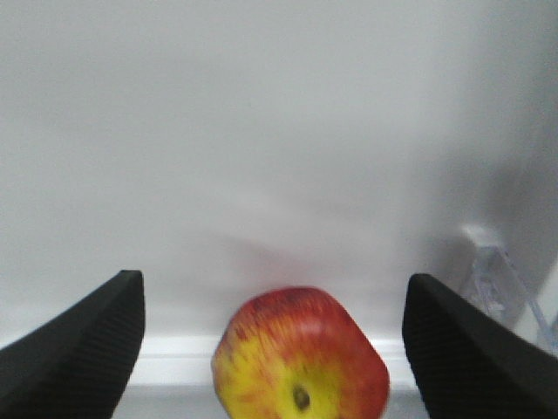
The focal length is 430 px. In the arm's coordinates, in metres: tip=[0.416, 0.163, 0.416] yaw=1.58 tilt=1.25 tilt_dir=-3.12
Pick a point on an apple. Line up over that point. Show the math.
Apple: at (293, 358)
Going straight down, the gripper lands at: (285, 414)
Error right in the image ≈ 0.003 m
Error up in the image ≈ 0.017 m
Image right, in the arm's axes = (cos(yaw), sin(yaw)) = (cos(1.58), sin(1.58)) = (-0.009, 1.000)
Image up, in the arm's axes = (-sin(yaw), cos(yaw)) = (-1.000, -0.009)
Move = error right × image right + error up × image up = 0.003 × (-0.009, 1.000) + 0.017 × (-1.000, -0.009) = (-0.017, 0.003) m
New position = tip + move = (0.416, 0.163) + (-0.017, 0.003) = (0.399, 0.166) m
Distance to move = √((-0.017)² + 0.003²) = 0.017 m
Already lined up (within 0.02 m)? 0.017 < 0.02, so yes
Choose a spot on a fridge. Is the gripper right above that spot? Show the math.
Fridge: at (233, 150)
Going straight down, the gripper lands at: (285, 414)
Error right in the image ≈ -0.021 m
Error up in the image ≈ 0.089 m
Image right, in the arm's axes = (cos(yaw), sin(yaw)) = (cos(1.58), sin(1.58)) = (-0.009, 1.000)
Image up, in the arm's axes = (-sin(yaw), cos(yaw)) = (-1.000, -0.009)
Move = error right × image right + error up × image up = -0.021 × (-0.009, 1.000) + 0.089 × (-1.000, -0.009) = (-0.089, -0.022) m
New position = tip + move = (0.416, 0.163) + (-0.089, -0.022) = (0.327, 0.141) m
Distance to move = √((-0.089)² + (-0.022)²) = 0.092 m
Lined up (within 0.02 m)? 0.092 ≥ 0.02, so no
